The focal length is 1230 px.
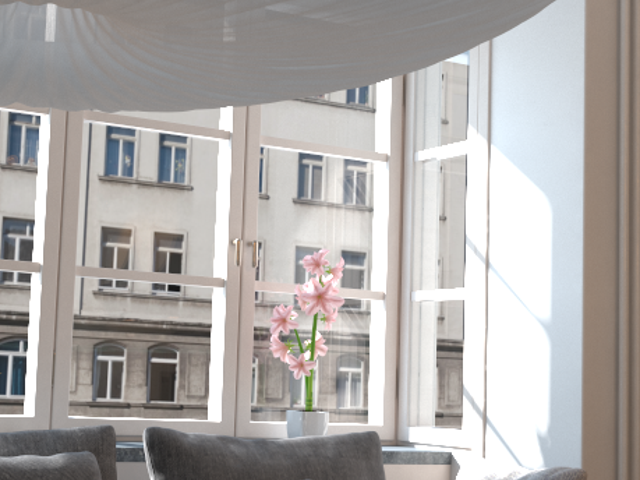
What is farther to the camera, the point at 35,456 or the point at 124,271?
the point at 124,271

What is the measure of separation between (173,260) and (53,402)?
5002cm

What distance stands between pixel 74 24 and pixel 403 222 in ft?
10.4

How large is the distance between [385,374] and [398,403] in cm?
13

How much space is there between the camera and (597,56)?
4079mm

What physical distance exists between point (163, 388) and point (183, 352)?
5.82 ft

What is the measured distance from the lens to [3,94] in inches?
73.3

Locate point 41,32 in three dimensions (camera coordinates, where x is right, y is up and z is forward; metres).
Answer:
(-0.39, 0.29, 1.68)

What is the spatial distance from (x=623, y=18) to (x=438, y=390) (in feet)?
156

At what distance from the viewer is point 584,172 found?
401cm

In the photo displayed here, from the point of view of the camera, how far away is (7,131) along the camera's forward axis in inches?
2114

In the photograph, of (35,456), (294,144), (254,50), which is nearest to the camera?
(254,50)

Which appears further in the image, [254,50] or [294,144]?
[294,144]

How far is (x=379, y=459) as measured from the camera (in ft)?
12.8

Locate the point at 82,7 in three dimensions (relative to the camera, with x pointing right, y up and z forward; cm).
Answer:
(-28, 28, 145)

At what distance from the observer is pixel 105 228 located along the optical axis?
5367 centimetres

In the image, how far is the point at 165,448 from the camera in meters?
3.52

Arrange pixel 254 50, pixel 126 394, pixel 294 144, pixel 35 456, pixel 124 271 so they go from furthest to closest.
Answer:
pixel 126 394
pixel 294 144
pixel 124 271
pixel 35 456
pixel 254 50

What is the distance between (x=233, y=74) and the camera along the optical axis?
5.56 feet

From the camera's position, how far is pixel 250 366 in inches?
172

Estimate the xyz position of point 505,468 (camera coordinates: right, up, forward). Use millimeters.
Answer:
(523, -650, 3584)

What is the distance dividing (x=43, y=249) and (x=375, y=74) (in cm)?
242

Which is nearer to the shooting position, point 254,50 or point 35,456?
point 254,50
